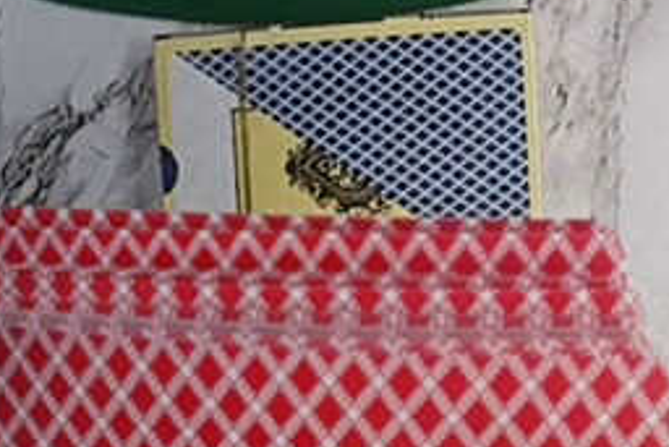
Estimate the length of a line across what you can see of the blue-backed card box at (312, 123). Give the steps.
Real span ~ 8.8 cm
Opposite edges: (161, 130), (534, 114)
Apparent span = sqrt((534 - 161)**2 + (130 - 114)**2) = 373 px
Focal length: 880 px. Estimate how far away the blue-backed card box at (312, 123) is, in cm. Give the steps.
Depth = focal length * real span / apparent span = 880 * 8.8 / 373 = 20.8 cm
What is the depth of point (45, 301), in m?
0.072
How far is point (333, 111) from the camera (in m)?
0.203
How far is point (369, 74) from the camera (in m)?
0.201
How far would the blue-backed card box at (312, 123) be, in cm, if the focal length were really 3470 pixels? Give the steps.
Depth = focal length * real span / apparent span = 3470 * 8.8 / 373 = 81.9 cm
